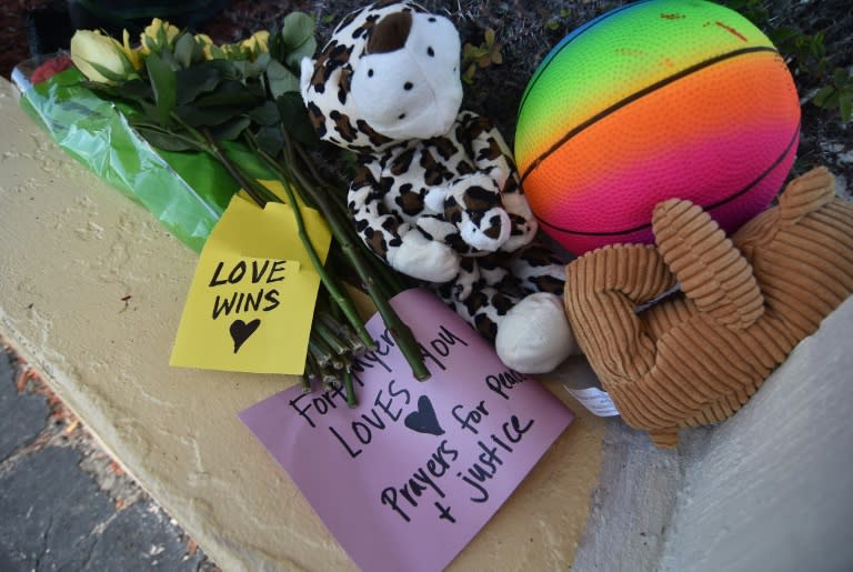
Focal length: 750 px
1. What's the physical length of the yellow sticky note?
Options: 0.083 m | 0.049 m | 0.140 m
0.140 m
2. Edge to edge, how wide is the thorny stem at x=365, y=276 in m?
0.007 m
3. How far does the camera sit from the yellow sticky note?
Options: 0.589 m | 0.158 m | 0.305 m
0.589 m
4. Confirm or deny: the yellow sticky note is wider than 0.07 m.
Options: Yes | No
Yes
